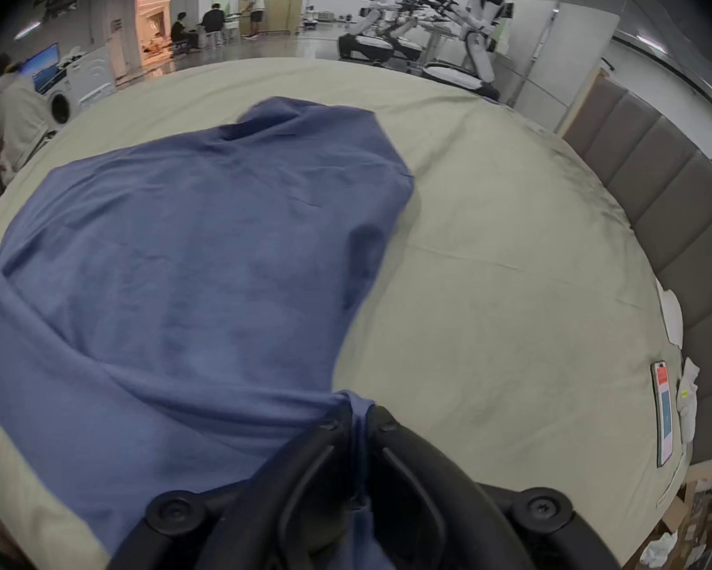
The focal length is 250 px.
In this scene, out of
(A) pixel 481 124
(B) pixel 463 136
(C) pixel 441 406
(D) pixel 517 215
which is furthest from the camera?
(A) pixel 481 124

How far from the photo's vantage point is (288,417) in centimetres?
9.9

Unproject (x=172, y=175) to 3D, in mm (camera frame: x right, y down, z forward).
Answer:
(-180, -111, 192)

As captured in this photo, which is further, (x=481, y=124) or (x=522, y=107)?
(x=522, y=107)

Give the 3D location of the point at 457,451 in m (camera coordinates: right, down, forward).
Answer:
(0.058, 0.095, 0.116)

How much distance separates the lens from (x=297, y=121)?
0.232m

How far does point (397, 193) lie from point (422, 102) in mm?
368

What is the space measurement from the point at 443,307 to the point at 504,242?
0.372 feet

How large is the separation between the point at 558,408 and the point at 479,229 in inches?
6.73

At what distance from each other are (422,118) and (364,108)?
95 mm

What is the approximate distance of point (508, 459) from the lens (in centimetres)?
11.5

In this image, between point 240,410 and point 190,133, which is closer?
point 240,410

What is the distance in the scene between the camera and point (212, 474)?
8.2 cm

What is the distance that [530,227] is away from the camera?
0.789 ft

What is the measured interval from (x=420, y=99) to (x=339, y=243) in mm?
455

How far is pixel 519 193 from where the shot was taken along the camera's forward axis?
276mm

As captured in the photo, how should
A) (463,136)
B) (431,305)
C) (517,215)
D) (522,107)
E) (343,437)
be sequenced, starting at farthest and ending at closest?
1. (522,107)
2. (463,136)
3. (517,215)
4. (431,305)
5. (343,437)

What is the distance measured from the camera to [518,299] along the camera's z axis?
0.182m

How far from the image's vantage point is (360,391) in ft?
0.420

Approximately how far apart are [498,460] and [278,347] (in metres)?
0.149

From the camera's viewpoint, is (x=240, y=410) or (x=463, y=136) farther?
(x=463, y=136)

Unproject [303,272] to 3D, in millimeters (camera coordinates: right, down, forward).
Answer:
(-32, -7, 149)

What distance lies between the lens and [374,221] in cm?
17.3
